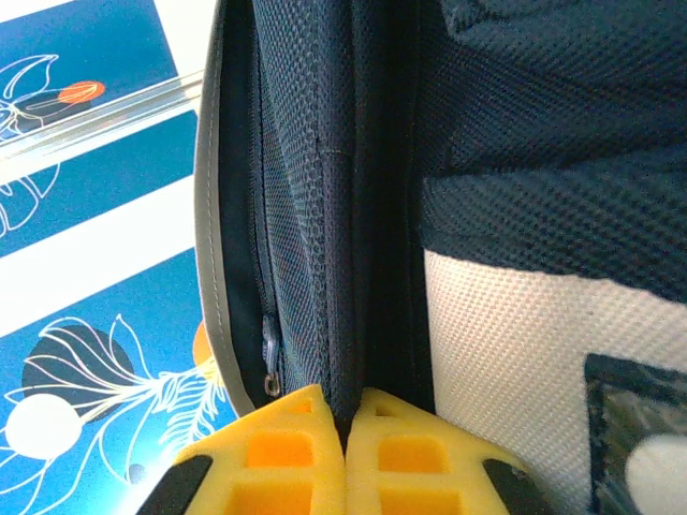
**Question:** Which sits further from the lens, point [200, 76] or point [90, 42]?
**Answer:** point [200, 76]

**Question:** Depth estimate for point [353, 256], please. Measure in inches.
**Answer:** 2.9 inches

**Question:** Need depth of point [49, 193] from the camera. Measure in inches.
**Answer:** 25.7 inches

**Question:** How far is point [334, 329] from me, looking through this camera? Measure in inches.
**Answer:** 2.9 inches

